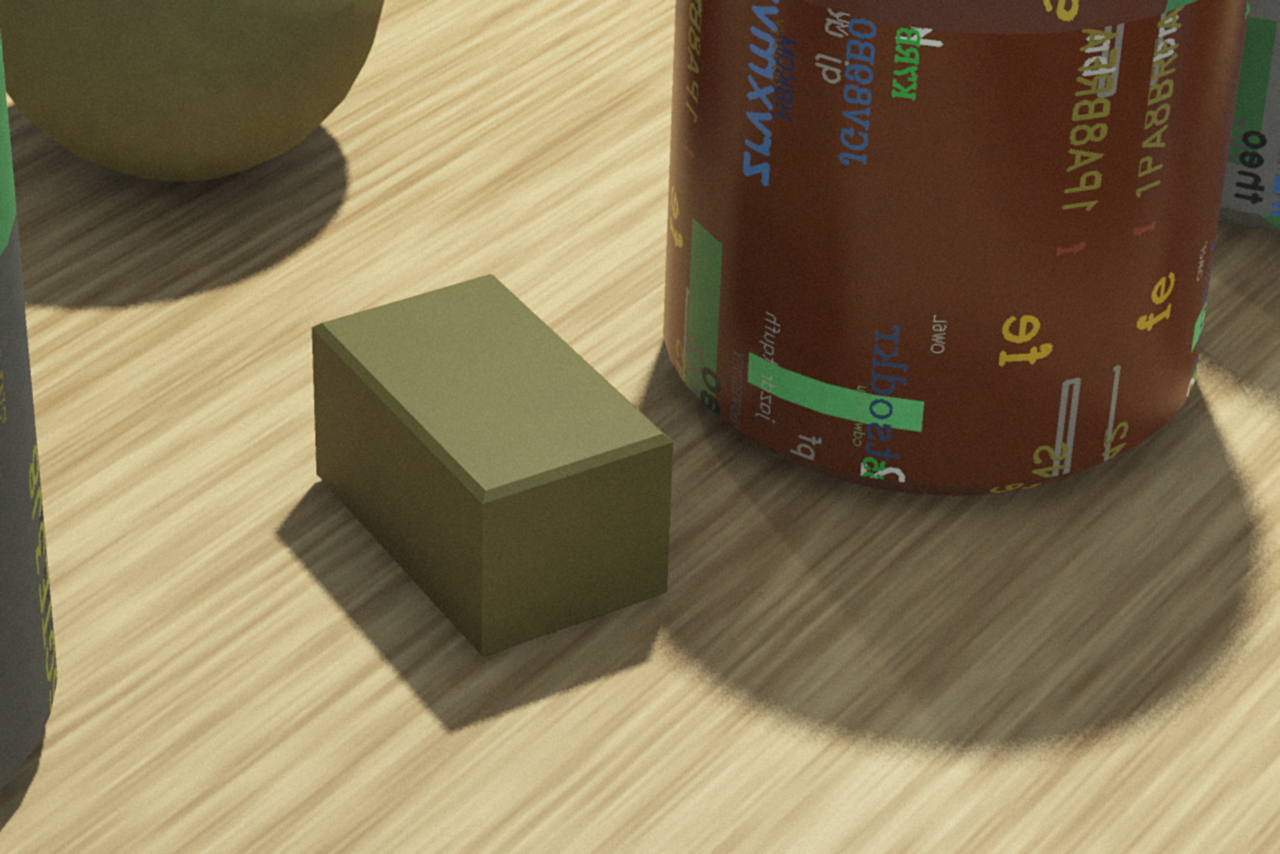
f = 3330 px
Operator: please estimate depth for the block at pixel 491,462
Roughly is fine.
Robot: About 43 cm
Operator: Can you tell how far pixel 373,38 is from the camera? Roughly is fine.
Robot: About 54 cm
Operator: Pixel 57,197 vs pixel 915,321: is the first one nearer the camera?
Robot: No
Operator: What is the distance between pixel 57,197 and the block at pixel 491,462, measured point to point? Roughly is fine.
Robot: About 14 cm
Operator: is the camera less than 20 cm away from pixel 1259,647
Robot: No
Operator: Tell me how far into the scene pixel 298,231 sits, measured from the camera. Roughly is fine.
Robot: About 53 cm
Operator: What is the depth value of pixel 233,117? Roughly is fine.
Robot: About 51 cm
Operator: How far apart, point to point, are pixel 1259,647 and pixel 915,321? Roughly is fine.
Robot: About 6 cm
